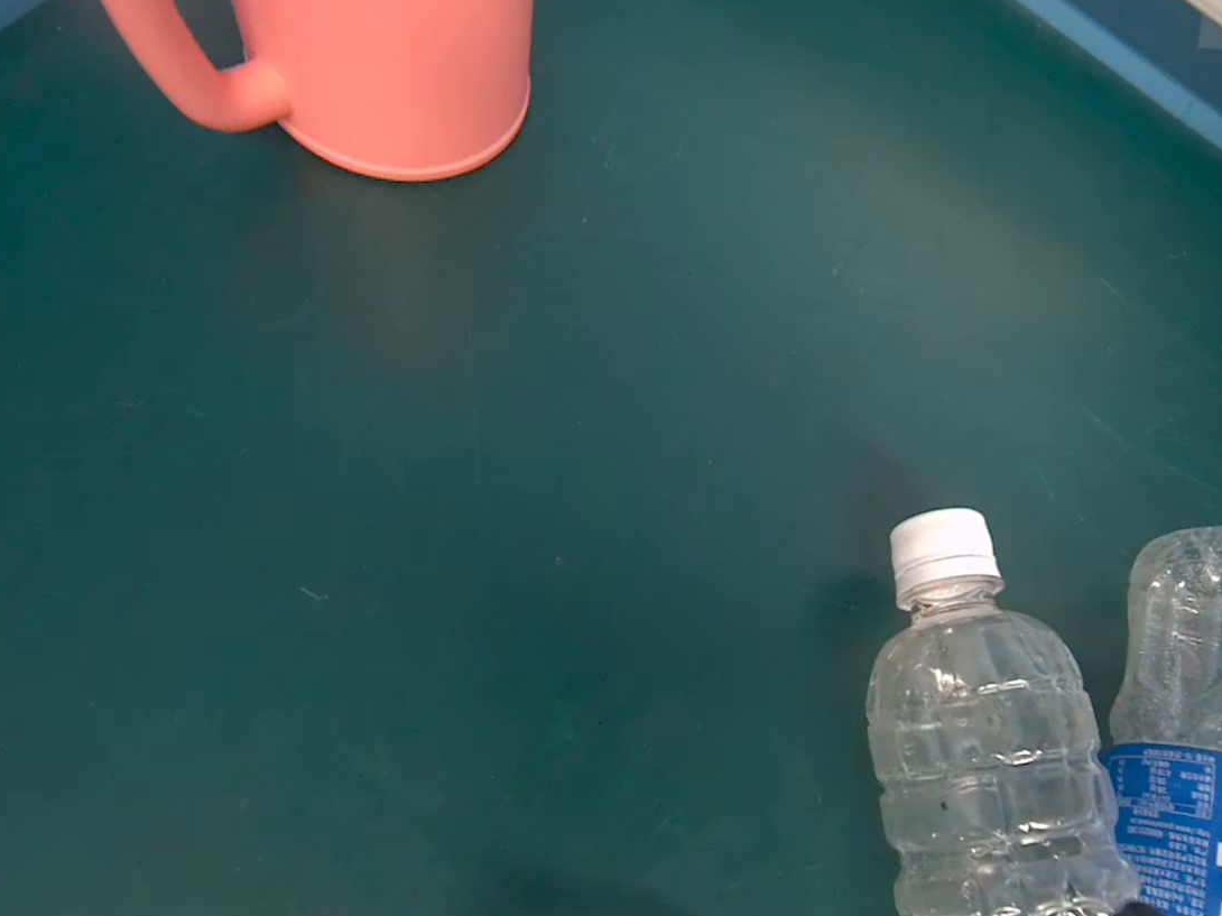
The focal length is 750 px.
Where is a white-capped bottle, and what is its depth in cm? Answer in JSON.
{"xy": [982, 725], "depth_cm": 19.5}
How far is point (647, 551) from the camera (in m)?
0.241
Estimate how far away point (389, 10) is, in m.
0.207
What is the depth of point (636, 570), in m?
0.237
